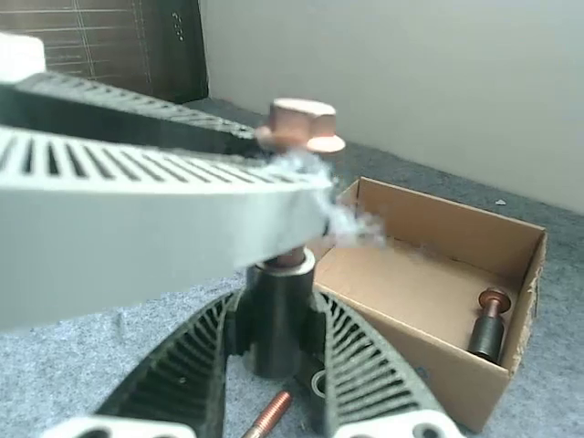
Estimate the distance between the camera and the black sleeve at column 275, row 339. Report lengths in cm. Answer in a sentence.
That's 11.0 cm.
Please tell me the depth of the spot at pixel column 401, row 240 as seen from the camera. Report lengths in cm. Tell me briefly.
36.5 cm.
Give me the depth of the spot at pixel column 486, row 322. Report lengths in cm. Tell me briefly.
Around 26.6 cm.
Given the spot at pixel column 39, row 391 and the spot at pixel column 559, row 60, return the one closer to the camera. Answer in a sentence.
The spot at pixel column 39, row 391 is closest.
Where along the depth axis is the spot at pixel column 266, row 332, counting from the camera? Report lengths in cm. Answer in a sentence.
I'd estimate 10.9 cm.
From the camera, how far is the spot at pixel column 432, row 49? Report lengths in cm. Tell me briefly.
About 44.8 cm from the camera.
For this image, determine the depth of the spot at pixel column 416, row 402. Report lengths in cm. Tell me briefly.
8.0 cm.
